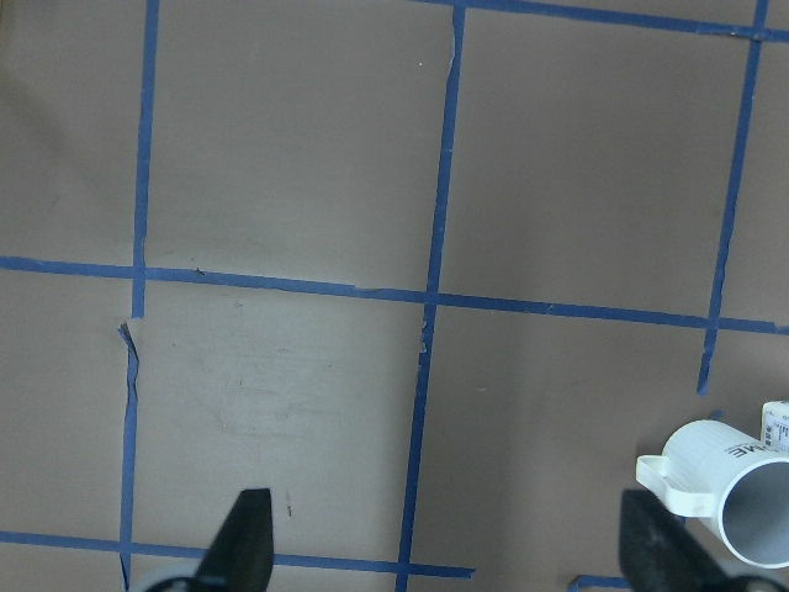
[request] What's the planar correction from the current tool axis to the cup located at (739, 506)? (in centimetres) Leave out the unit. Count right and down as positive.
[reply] (26.5, 14.7)
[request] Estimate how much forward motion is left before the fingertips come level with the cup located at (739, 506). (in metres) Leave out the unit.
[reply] 0.294
